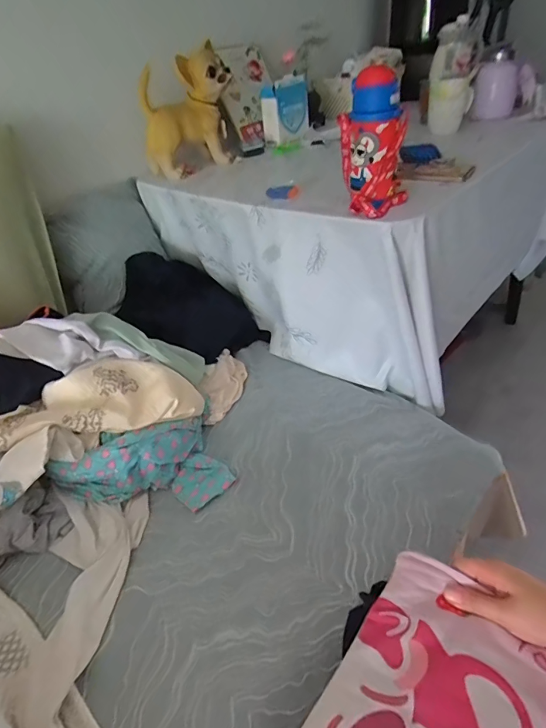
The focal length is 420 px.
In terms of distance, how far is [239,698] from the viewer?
47.5 centimetres

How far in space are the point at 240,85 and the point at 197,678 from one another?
4.251ft

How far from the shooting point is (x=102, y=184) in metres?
1.012

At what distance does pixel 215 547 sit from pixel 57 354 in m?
0.416

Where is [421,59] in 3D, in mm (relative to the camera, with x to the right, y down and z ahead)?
(444, -910, 1247)

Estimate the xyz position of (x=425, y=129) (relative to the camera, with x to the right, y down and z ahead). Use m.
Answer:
(0.425, -0.657, 1.168)

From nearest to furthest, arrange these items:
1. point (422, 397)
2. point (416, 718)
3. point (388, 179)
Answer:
point (416, 718), point (388, 179), point (422, 397)

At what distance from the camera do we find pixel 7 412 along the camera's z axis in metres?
0.667

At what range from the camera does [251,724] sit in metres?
0.458

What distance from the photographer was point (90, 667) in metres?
0.520

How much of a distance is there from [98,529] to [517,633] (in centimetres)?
54.7

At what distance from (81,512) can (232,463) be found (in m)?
0.247

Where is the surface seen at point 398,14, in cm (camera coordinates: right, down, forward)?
(42.6, -118.6, 141.6)

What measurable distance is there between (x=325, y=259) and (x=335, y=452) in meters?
0.339

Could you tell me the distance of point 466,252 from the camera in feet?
4.082

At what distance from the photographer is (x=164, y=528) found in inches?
25.60

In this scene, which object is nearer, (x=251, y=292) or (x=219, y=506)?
(x=219, y=506)

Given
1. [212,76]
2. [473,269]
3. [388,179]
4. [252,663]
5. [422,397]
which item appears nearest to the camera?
[252,663]

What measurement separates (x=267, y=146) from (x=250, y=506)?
3.167ft

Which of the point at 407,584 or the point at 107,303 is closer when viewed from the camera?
the point at 407,584

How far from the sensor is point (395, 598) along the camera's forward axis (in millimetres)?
443

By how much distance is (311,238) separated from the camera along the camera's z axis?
2.370 ft

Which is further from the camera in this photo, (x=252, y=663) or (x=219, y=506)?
(x=219, y=506)
